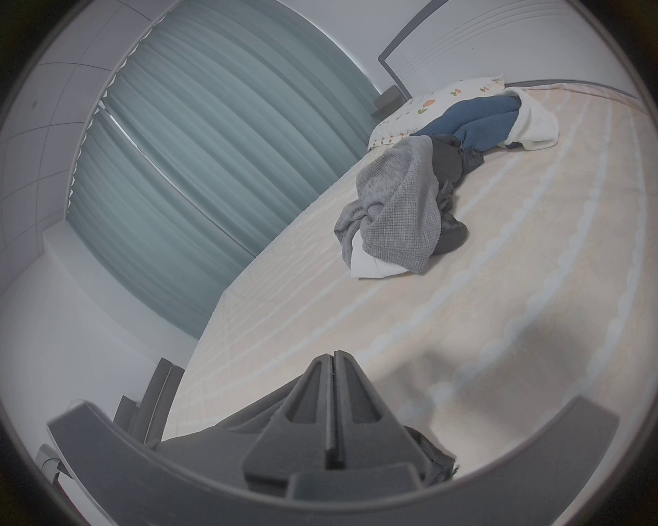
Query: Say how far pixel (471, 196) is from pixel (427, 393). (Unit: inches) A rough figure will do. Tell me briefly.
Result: approx 11 inches
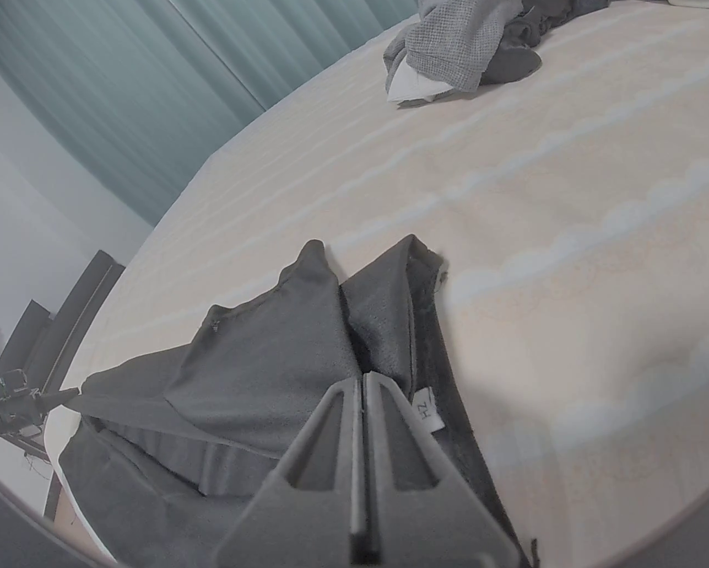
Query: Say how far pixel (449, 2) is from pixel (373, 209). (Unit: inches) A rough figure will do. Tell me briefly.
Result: approx 8 inches
